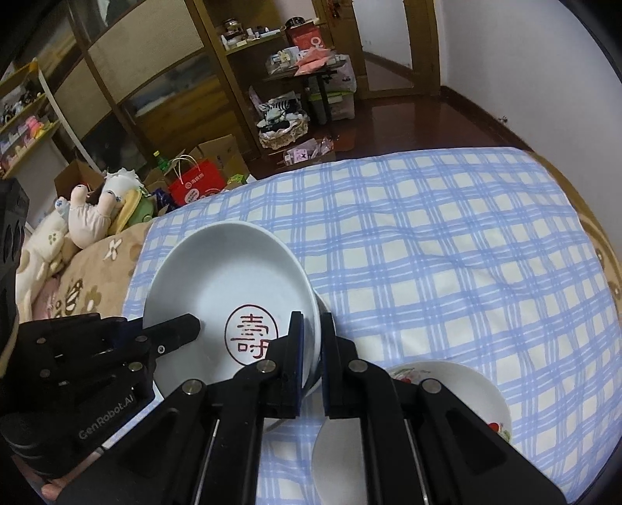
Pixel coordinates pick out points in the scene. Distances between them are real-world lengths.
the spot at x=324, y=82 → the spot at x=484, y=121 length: 1.159 meters
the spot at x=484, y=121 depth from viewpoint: 1.133 meters
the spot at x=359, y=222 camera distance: 0.329 meters
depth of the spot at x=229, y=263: 0.148 meters
